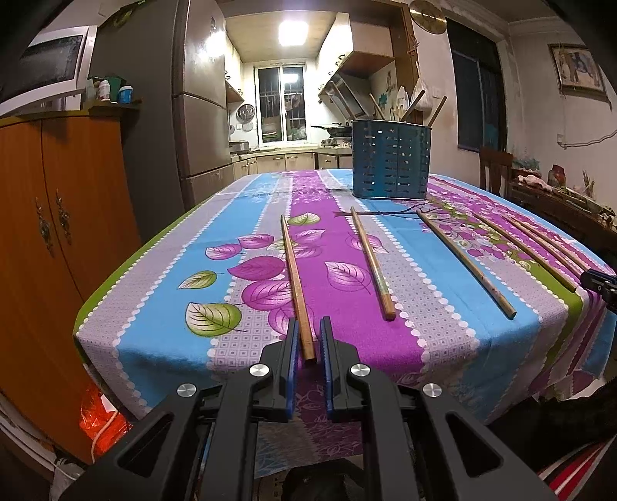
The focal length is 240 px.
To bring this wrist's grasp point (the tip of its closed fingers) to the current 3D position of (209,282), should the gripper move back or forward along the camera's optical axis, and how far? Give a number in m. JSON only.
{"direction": "forward", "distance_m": 0.055}

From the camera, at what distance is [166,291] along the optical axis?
0.174 metres

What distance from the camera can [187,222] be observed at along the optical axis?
33.9cm

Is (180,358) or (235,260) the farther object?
(235,260)

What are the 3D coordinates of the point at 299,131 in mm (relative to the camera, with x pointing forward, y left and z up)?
(3326, 128, 2049)

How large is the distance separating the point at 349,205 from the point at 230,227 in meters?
0.187

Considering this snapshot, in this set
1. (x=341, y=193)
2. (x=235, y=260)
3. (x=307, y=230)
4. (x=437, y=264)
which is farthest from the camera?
(x=341, y=193)

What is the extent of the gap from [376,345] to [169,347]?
0.123 meters

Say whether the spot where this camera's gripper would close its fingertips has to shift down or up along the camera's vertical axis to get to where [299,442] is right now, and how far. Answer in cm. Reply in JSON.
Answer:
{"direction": "down", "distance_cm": 8.6}

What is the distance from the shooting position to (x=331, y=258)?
0.697 feet

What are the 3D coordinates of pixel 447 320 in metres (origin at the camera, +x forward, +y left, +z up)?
(0.132, -0.091, -0.038)

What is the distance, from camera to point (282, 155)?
2987mm

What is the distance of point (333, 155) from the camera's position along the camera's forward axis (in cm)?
184.0

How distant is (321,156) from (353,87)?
88.4cm

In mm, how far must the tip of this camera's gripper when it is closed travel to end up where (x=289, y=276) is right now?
66

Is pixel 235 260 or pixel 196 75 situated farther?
pixel 196 75

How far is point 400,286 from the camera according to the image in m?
0.170

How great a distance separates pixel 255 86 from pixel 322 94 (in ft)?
3.461

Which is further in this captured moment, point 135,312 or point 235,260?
point 235,260

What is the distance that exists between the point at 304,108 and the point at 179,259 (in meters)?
3.784

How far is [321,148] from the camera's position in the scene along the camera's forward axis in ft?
8.245

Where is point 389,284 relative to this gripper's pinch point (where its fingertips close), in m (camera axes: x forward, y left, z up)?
(0.043, -0.062, 0.018)

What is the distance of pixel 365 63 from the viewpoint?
153.1cm

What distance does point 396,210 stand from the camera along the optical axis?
0.343 metres

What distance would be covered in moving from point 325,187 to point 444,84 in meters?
1.710

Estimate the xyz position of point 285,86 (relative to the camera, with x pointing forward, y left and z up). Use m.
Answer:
(2.941, 0.337, 2.730)

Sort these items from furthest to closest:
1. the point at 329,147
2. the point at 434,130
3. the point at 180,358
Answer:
1. the point at 329,147
2. the point at 434,130
3. the point at 180,358
